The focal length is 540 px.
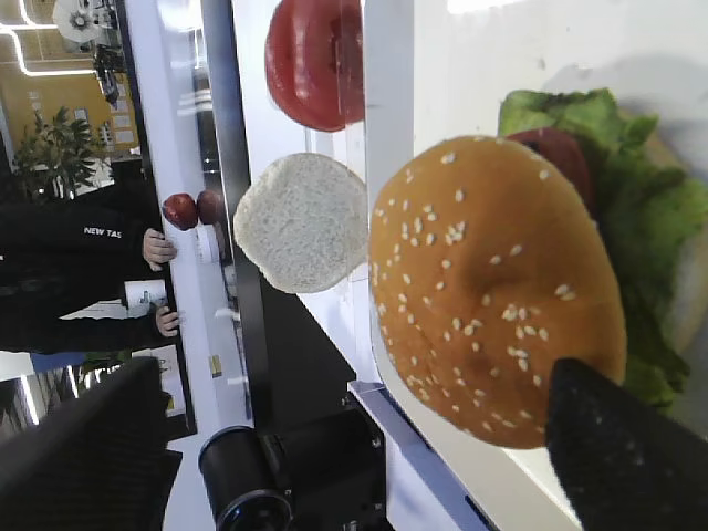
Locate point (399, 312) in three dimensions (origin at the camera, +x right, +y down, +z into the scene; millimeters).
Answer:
(12, 18, 155)

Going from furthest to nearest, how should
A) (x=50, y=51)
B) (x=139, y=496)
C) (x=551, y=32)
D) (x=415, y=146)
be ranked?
(x=50, y=51)
(x=415, y=146)
(x=551, y=32)
(x=139, y=496)

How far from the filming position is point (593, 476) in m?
0.099

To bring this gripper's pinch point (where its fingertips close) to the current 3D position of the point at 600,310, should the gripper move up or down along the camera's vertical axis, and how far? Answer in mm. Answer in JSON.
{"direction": "up", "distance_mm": 19}

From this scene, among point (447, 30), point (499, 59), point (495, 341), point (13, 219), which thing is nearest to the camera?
point (495, 341)

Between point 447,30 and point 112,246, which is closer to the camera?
point 447,30

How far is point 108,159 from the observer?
5304 millimetres

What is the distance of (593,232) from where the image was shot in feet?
0.415

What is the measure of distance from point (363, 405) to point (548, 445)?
1.369 feet

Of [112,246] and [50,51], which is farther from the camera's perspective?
[50,51]

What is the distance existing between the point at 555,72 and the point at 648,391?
107 mm

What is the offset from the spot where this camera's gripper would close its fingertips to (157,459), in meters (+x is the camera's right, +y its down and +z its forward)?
(-0.042, 0.012, -0.004)

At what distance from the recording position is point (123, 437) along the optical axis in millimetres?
99

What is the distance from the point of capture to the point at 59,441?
0.082 meters

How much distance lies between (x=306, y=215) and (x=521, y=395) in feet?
0.705

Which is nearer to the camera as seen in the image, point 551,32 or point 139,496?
point 139,496

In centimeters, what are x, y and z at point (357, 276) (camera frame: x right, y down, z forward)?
(0.1, 1.7, 33.7)

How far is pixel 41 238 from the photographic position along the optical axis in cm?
158.6

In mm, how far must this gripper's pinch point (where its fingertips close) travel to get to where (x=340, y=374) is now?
513

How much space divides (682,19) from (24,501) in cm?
17.4

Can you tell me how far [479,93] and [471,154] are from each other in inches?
3.98

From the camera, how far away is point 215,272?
1.608 metres

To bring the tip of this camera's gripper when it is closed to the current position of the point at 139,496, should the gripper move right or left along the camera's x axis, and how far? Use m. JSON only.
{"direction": "left", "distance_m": 0.042}

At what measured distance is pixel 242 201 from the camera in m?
0.320

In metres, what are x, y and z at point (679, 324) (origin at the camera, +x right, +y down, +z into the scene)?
(0.084, 0.020, 0.143)

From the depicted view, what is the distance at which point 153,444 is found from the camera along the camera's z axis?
0.112 metres

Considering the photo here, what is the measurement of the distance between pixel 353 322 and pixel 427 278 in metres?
0.306
